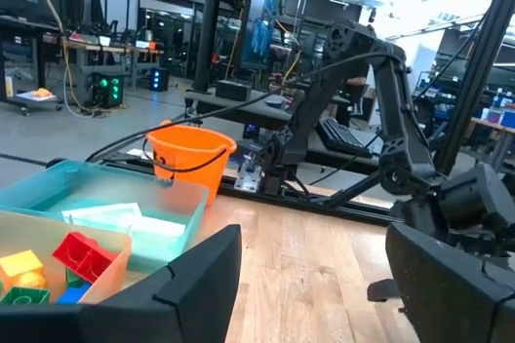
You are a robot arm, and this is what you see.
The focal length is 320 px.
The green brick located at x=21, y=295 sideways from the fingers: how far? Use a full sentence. The left-right offset of the green brick located at x=21, y=295 with respect to the end effector is 10 inches to the left.
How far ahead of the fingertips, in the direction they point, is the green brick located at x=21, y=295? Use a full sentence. The axial distance from the jaws to the green brick located at x=21, y=295 is 6 inches.
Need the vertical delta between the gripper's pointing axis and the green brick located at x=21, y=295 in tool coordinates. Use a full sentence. The TCP, moving up or down in the tool frame to center on the green brick located at x=21, y=295, needs to go 6 inches down.
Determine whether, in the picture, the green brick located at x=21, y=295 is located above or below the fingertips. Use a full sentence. The green brick located at x=21, y=295 appears below the fingertips in the picture.
